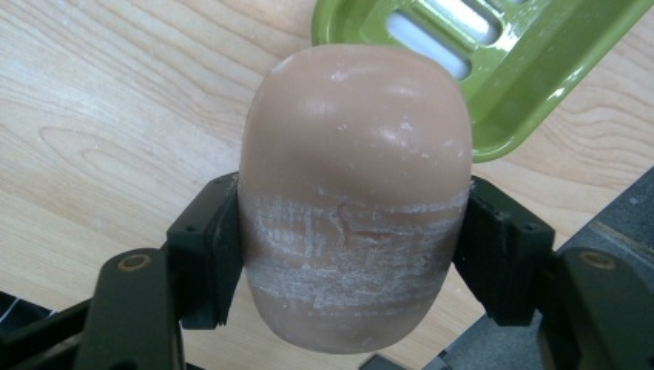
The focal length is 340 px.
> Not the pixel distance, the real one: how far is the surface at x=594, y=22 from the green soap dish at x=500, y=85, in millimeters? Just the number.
36
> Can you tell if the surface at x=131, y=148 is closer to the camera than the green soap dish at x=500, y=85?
No.
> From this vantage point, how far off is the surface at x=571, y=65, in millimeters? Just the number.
116
